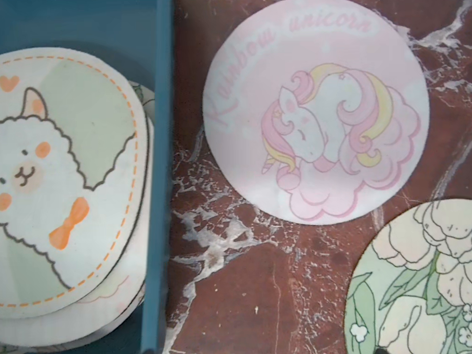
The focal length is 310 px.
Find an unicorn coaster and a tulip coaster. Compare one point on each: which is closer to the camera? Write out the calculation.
Unicorn coaster: at (316, 110), depth ≈ 25.3 cm
Tulip coaster: at (471, 322), depth ≈ 22.6 cm
Comparison: 22.6 < 25.3
Answer: tulip coaster
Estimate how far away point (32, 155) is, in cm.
21.5
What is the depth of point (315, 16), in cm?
26.5
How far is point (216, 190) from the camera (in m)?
0.24
